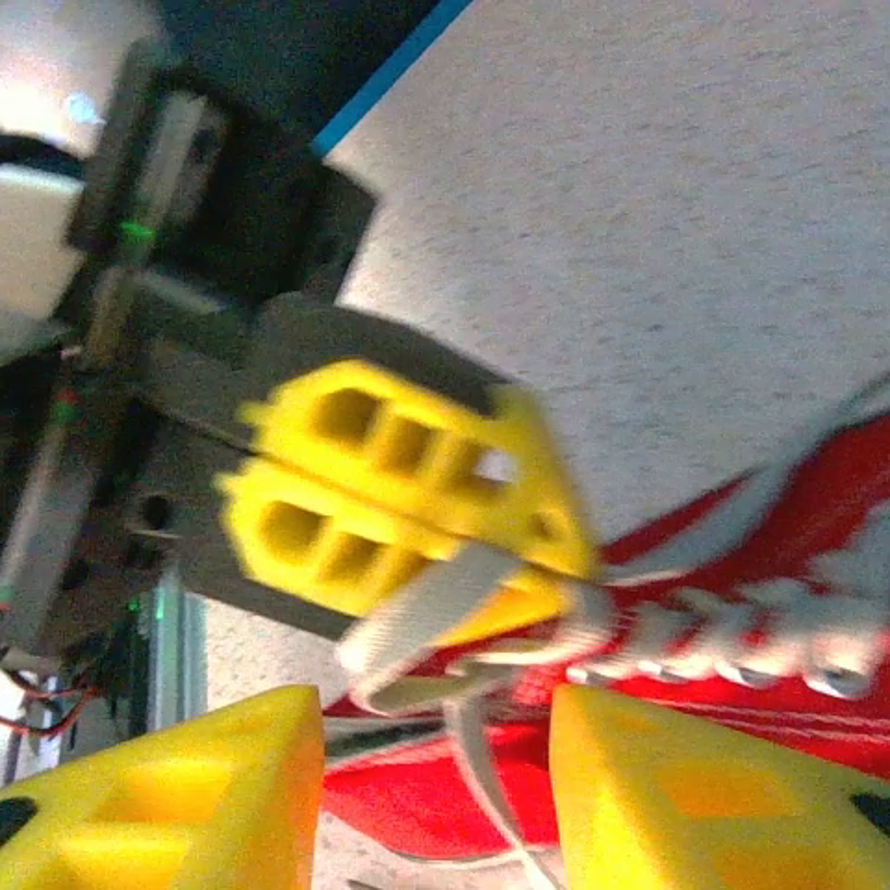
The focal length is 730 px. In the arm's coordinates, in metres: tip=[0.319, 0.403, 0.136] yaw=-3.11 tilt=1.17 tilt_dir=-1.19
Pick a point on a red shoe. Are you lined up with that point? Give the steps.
Red shoe: at (816, 607)
Spot straight below the gripper: (755, 813)
Gap right in the image ≈ 0.035 m
Gap up in the image ≈ 0.028 m
Image right, in the arm's axes = (cos(yaw), sin(yaw)) = (cos(-3.11), sin(-3.11)) = (-1.000, -0.032)
Image up, in the arm's axes = (-sin(yaw), cos(yaw)) = (0.032, -1.000)
Move = gap right * image right + gap up * image up = 0.035 * (-1.000, -0.032) + 0.028 * (0.032, -1.000) = (-0.034, -0.029) m
Target = tip + move = (0.319, 0.403) + (-0.034, -0.029) = (0.285, 0.374) m
Length of the move = sqrt((-0.034)^2 + (-0.029)^2) = 0.045 m
Lined up (within 0.02 m)? 0.045 >= 0.02, so no
